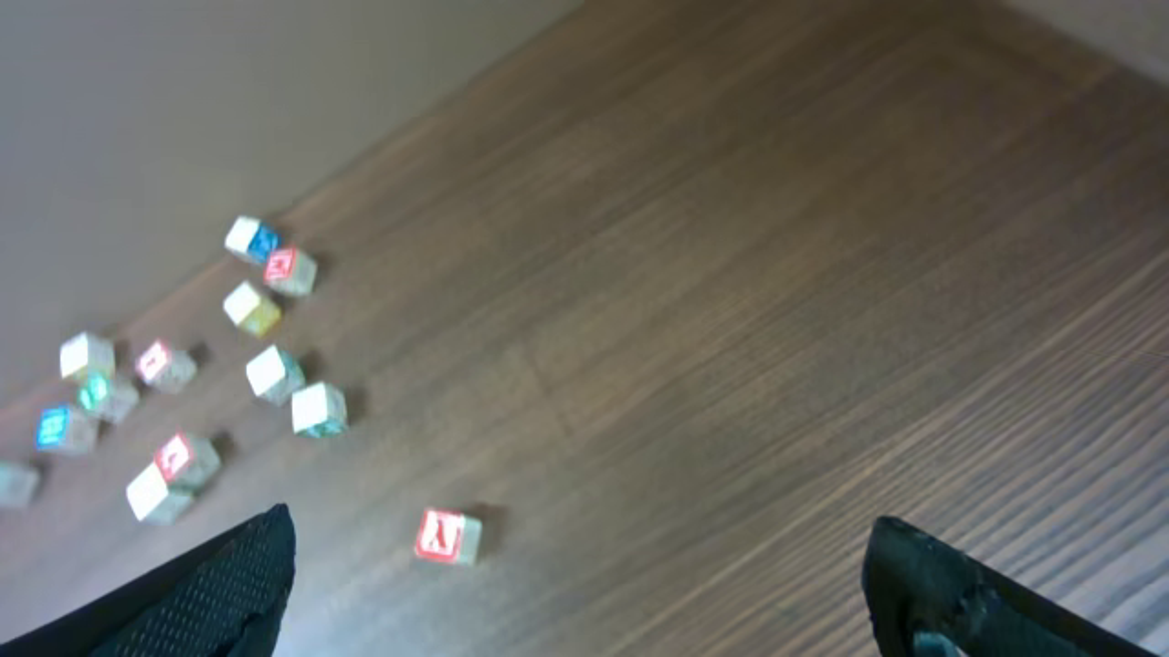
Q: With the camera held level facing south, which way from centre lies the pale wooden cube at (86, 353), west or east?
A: east
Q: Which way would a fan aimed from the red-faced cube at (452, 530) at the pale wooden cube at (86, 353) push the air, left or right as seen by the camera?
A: left
